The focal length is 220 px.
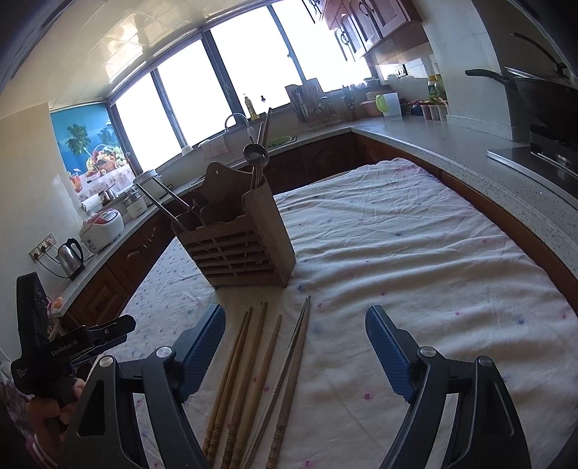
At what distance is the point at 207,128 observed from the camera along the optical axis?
1.834m

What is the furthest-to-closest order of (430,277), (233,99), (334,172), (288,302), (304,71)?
(233,99) → (304,71) → (334,172) → (288,302) → (430,277)

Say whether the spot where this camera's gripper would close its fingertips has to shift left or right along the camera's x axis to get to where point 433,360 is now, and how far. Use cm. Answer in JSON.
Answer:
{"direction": "right", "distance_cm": 5.1}

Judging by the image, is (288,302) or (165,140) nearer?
(288,302)

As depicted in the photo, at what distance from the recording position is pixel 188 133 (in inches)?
73.03

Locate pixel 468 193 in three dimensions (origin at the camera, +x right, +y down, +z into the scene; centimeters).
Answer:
(32.8, -10.1, 31.3)

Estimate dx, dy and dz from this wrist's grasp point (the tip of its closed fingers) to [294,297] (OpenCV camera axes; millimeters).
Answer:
(1, 28, 155)

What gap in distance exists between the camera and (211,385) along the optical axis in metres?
0.205

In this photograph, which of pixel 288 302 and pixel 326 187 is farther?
pixel 326 187

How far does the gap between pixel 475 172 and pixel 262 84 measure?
77.89 inches

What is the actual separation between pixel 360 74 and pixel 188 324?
2.149 m

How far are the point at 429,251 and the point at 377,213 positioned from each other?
0.460 feet

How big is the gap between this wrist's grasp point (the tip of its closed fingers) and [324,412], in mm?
110

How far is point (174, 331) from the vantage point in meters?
0.304

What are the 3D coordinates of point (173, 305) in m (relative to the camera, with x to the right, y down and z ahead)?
(-0.225, 0.108, 0.364)

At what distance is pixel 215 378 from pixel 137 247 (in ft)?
4.271

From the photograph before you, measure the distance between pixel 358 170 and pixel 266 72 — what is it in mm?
1714

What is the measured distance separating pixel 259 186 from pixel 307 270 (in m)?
0.135

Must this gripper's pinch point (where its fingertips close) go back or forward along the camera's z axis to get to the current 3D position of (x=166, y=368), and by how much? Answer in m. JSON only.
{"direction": "back", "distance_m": 0.066}

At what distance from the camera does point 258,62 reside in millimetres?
1481

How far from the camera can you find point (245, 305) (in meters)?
0.305

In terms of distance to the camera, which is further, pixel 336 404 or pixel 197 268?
pixel 197 268

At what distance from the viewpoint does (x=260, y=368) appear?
21.2 centimetres

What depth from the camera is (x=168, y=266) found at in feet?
1.714

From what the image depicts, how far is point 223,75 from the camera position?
5.015 ft

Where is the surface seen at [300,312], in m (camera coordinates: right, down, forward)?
(0.008, 0.078, 0.260)

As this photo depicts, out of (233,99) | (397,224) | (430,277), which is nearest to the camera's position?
(430,277)
